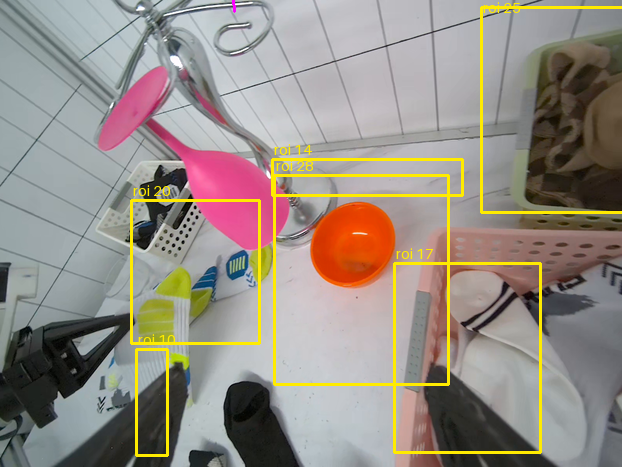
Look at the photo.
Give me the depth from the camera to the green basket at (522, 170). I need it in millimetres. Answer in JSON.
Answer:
{"answer_mm": 259}
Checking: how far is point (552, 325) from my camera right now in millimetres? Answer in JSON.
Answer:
{"answer_mm": 241}
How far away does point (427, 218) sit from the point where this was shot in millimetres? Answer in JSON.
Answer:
{"answer_mm": 369}
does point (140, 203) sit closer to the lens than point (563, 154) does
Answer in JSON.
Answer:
{"answer": false}
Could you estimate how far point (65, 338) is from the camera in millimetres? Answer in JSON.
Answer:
{"answer_mm": 270}
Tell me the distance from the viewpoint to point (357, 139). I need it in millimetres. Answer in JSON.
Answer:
{"answer_mm": 526}
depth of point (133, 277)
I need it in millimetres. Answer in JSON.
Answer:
{"answer_mm": 477}
